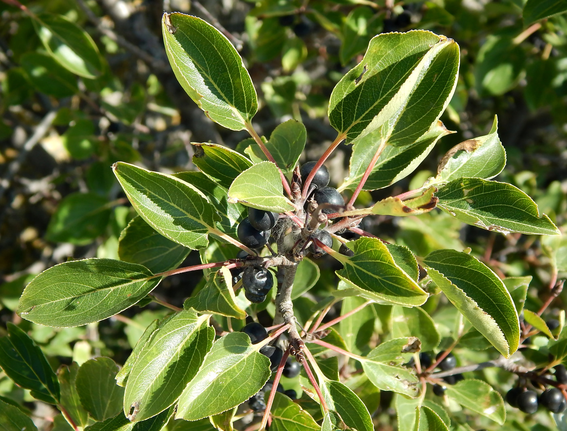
Relative to the camera, the small green leaflet seen at [84, 291] sits at a depth of 18.2 cm.
Width-wise, the small green leaflet seen at [84, 291] comes in at 1.9 cm.
In the real world, the longest dimension of the small green leaflet seen at [84, 291] is about 4.3 cm.
